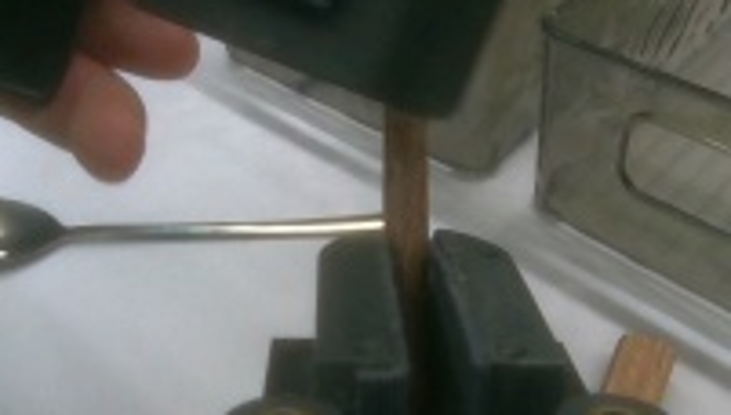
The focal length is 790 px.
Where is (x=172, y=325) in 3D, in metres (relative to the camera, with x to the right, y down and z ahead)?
(-0.066, 0.041, 0.267)

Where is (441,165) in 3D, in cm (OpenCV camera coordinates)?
(3.0, -1.6, 31.1)

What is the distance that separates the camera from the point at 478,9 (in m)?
0.093

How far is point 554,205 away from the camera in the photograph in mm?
281

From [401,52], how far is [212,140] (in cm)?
25.5

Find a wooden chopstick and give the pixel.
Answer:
(405, 191)

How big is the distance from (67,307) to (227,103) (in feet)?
0.397

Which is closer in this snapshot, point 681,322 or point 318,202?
point 681,322

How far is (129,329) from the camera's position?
0.267 metres

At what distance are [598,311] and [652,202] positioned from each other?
3.9 cm

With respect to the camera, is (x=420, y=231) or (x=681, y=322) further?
(x=681, y=322)

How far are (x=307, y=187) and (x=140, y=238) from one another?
67 mm

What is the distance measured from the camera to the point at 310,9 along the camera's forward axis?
0.297 feet

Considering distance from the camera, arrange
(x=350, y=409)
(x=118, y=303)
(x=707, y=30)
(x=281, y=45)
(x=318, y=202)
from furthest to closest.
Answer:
(x=707, y=30), (x=318, y=202), (x=118, y=303), (x=281, y=45), (x=350, y=409)

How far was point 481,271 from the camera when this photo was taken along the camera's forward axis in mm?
88

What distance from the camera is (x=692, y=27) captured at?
13.16 inches

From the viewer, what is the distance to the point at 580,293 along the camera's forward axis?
0.263 meters

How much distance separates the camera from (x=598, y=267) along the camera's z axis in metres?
0.270
